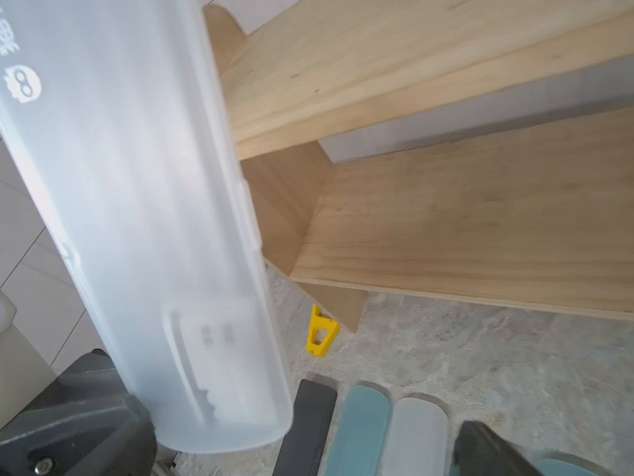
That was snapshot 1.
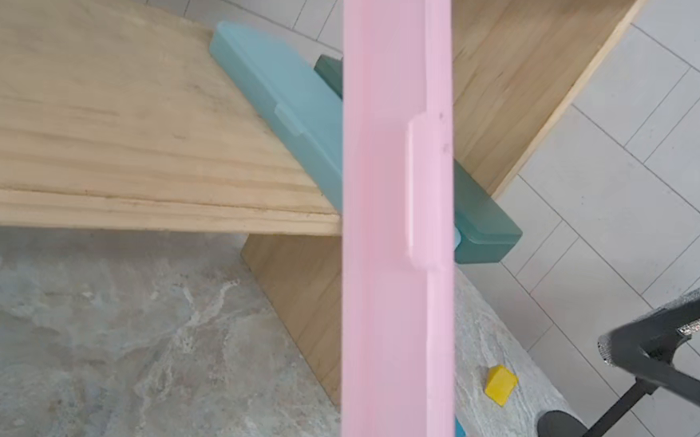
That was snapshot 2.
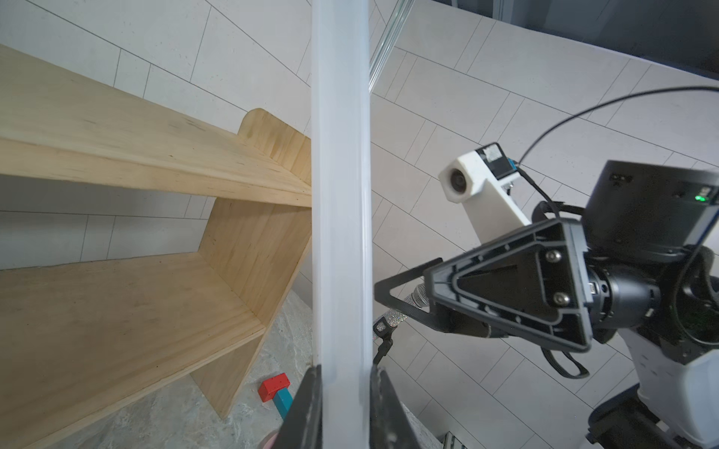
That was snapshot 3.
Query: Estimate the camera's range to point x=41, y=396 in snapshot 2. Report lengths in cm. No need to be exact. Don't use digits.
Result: Thirty-seven centimetres.
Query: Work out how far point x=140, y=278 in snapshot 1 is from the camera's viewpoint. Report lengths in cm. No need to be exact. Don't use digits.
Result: Twelve centimetres.
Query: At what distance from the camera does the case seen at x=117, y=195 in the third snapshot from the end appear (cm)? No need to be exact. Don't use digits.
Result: Ten centimetres.
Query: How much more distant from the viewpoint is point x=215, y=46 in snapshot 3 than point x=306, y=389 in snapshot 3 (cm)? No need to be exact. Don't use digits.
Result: Thirty-seven centimetres.
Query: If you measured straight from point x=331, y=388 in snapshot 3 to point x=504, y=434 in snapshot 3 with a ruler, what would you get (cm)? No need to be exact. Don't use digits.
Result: Eighty-three centimetres.
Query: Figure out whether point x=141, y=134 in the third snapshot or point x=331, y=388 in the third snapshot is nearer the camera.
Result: Point x=331, y=388 in the third snapshot.
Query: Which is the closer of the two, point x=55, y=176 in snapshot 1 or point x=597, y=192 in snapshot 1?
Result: Point x=55, y=176 in snapshot 1.
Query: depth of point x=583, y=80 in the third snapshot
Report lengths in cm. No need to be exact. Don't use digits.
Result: Fifty-eight centimetres.
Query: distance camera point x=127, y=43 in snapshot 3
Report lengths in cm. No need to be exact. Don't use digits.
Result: Thirty-six centimetres.
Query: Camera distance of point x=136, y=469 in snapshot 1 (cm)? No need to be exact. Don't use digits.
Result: Eight centimetres.
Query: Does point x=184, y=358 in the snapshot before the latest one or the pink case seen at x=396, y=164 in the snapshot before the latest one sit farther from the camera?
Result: Point x=184, y=358 in the snapshot before the latest one.
